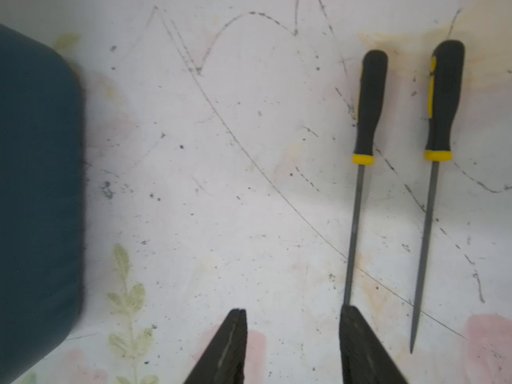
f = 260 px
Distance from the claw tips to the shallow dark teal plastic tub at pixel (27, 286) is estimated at 17.7 centimeters.
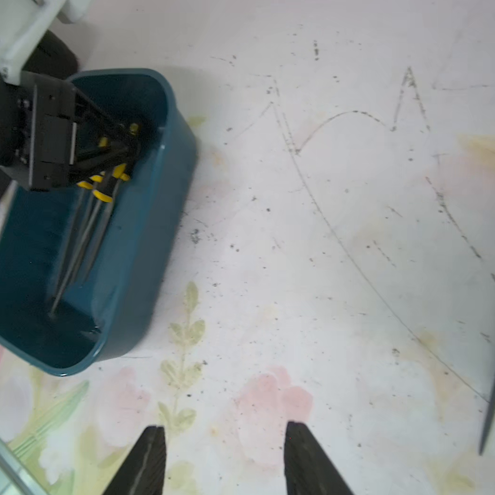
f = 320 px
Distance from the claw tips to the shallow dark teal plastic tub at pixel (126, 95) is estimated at 30.6 centimeters.
